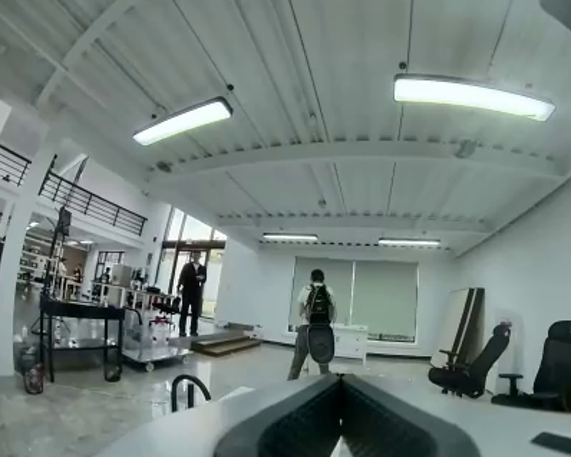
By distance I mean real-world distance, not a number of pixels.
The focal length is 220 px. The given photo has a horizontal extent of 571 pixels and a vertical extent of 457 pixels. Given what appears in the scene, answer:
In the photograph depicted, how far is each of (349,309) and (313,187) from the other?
3.595 m

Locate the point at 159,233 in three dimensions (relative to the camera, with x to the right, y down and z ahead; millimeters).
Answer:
(-3884, 57, 6600)

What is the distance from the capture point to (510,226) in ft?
8.362

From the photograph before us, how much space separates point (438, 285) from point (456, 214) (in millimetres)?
2442

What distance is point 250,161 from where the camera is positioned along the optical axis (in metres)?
2.628

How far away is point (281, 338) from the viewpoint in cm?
541.4

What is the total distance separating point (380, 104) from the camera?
170.4 centimetres

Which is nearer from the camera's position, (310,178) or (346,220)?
(310,178)

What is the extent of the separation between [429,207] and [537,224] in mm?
1727

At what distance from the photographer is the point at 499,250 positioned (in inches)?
108.18

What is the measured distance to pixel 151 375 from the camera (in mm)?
2477

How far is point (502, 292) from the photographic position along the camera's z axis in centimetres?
242.9

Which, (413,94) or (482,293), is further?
(482,293)

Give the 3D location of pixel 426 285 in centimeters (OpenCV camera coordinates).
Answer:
(358.1, 137.9, 463.2)

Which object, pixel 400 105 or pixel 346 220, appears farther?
pixel 346 220

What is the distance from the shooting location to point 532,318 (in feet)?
5.173

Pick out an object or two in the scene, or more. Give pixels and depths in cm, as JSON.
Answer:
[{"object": "spout", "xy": [190, 391], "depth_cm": 87.2}]

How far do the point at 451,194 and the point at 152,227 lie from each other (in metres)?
7.699
